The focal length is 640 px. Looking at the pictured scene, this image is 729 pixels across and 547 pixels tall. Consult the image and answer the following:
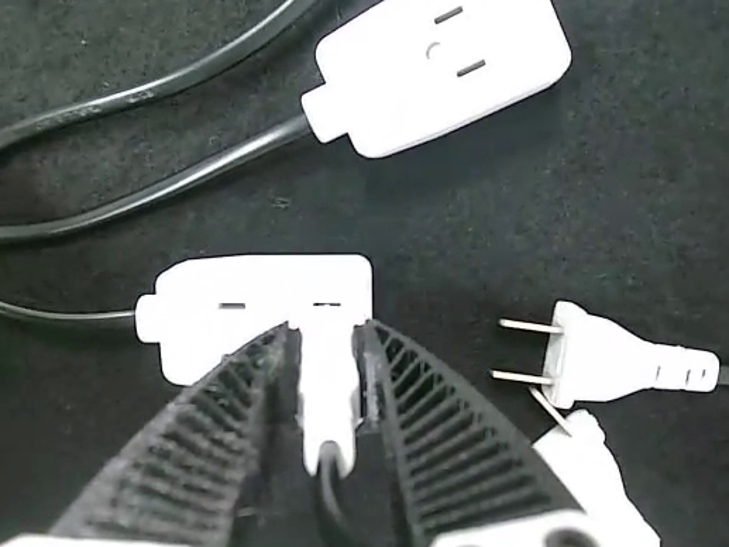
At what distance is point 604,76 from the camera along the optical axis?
5.83 inches

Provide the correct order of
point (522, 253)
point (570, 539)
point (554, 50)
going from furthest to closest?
point (522, 253), point (554, 50), point (570, 539)

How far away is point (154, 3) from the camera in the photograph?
0.523 feet

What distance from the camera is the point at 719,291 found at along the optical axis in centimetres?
15.1

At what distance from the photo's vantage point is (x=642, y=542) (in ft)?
0.514

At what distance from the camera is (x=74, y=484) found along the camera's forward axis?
0.180 m

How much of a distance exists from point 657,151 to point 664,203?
0.012m

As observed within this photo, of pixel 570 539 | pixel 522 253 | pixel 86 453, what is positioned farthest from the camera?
pixel 86 453

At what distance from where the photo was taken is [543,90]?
15.0cm

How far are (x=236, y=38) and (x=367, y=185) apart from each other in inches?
1.91

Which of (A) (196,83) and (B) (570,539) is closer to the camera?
(B) (570,539)

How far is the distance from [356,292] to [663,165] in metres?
0.078

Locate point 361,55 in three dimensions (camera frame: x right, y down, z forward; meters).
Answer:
(-0.001, -0.046, 0.135)

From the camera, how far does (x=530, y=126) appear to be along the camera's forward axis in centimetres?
15.2

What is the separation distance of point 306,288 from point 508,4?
7.2cm

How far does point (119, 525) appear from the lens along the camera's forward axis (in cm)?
8.1

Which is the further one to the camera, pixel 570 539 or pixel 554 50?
pixel 554 50

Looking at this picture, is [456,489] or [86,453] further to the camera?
[86,453]

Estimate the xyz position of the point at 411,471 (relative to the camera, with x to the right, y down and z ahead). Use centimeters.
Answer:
(0.7, 2.8, 9.2)

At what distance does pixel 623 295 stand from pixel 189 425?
0.350 ft

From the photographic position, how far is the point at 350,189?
15.9 centimetres

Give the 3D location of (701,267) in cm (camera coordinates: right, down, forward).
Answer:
(8.0, -0.2, 15.1)

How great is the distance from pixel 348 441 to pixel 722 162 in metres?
0.107
